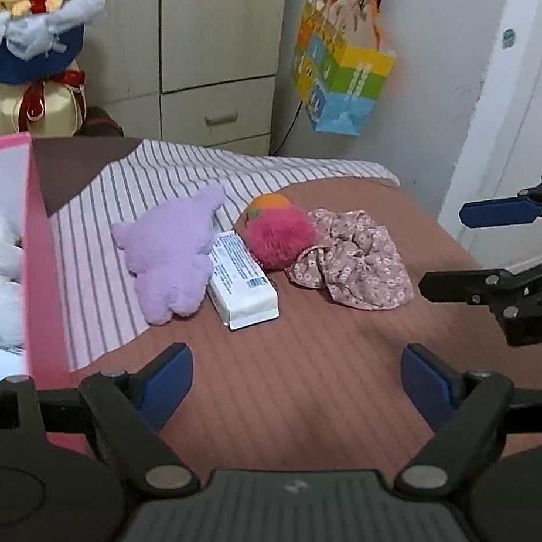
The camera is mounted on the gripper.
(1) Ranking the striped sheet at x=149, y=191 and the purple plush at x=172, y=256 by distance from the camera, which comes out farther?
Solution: the striped sheet
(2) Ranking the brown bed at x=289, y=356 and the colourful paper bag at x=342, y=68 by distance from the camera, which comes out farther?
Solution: the colourful paper bag
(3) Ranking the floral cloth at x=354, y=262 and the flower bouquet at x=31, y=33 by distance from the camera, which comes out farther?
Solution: the flower bouquet
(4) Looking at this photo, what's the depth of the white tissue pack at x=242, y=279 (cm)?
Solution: 32.4 cm
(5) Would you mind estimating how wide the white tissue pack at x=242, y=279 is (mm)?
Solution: 44 mm
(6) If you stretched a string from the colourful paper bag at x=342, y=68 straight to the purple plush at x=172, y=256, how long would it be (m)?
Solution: 0.568 m
